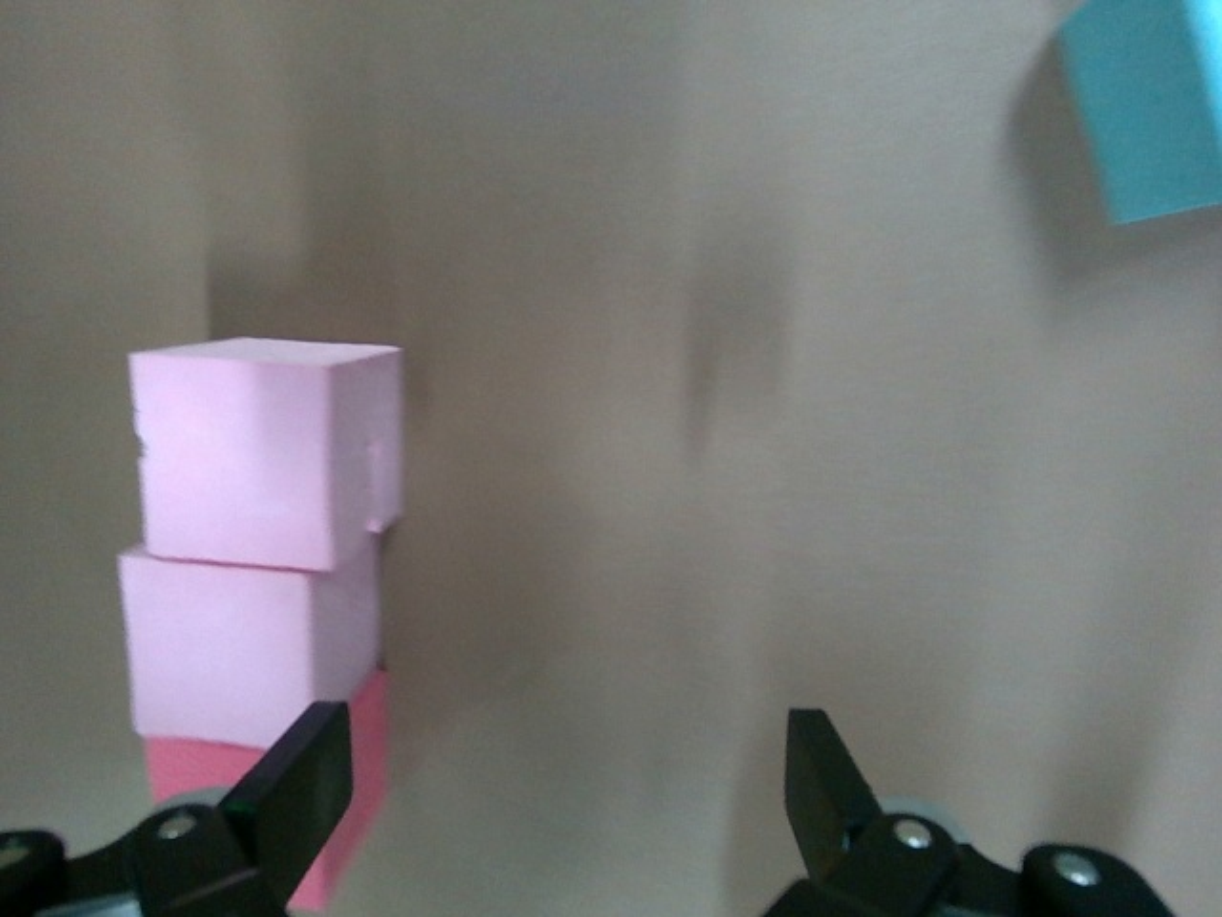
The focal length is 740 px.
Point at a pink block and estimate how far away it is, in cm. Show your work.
Location: (270, 438)
Edge pixels: (144, 453), (400, 453)
Apparent size = 400 − 144 = 256 px
True size ≈ 7.8 cm
Depth = focal length × true size / apparent size = 740 × 7.8 / 256 = 22.5 cm
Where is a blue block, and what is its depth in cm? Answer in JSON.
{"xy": [1142, 58], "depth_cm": 18.0}
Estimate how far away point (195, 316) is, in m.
0.269
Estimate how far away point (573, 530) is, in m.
0.268
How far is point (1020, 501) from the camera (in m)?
0.245
